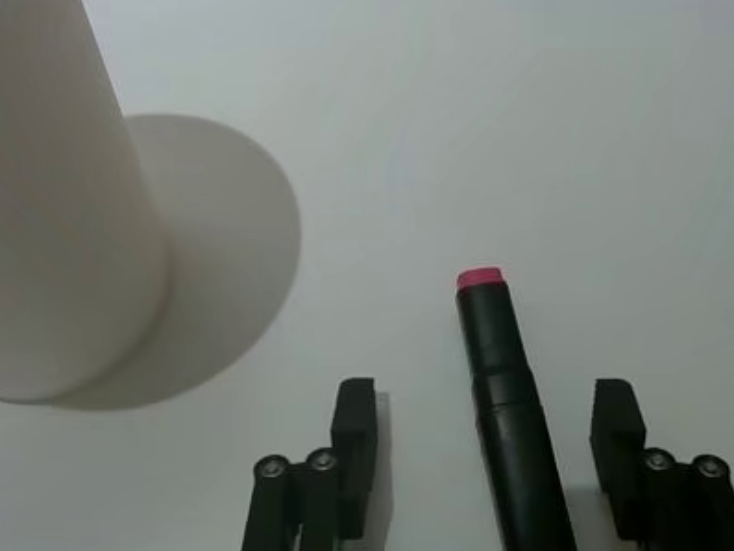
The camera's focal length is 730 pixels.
For the dark pink-tipped marker at (494, 348) and the point at (330, 143), whose distance to the camera is larger?

The point at (330, 143).

How much distance lies between the dark pink-tipped marker at (494, 348) and the point at (330, 143), point to point?

89 mm.

Depth reading at the point at (163, 440)?

186 mm.

How far is the point at (163, 440) located from the point at (365, 392)?

54 mm.

